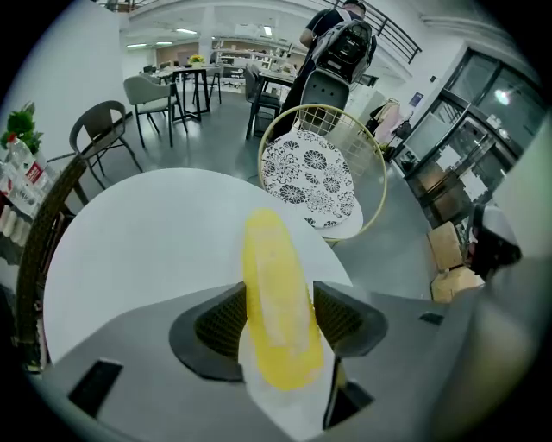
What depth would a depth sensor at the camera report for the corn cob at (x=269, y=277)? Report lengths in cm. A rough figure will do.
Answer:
I'd say 11 cm.
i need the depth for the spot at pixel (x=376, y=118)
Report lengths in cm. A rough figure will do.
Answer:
About 276 cm.
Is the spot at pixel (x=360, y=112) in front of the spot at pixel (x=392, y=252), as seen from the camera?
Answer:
no
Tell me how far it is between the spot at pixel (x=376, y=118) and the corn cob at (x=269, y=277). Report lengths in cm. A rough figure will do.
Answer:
The distance is about 504 cm.
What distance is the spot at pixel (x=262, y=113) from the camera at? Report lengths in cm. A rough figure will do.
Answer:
The spot at pixel (x=262, y=113) sits about 136 cm away.
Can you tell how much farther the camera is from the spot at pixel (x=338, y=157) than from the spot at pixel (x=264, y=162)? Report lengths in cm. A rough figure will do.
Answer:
Depth difference is 9 cm.
